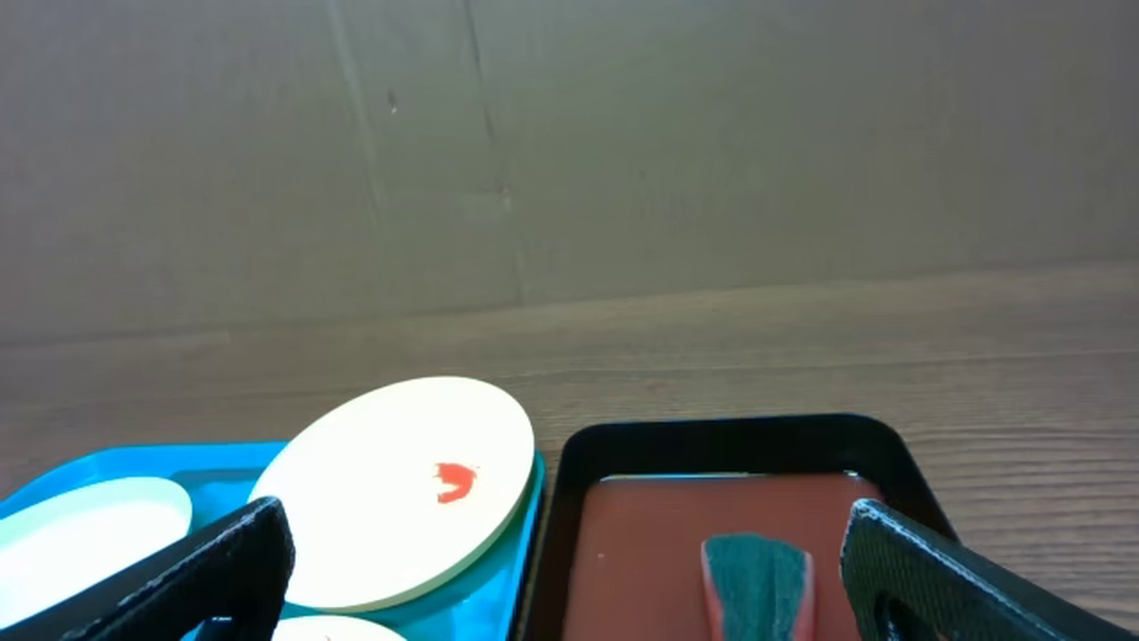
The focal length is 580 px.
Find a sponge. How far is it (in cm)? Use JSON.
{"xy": [757, 568], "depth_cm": 26.3}
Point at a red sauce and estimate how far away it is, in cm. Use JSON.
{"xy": [650, 517], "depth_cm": 33.3}
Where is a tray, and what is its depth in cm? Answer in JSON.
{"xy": [465, 613], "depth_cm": 29.7}
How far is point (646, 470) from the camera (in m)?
0.362
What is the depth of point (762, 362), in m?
0.477
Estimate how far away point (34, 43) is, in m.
0.629
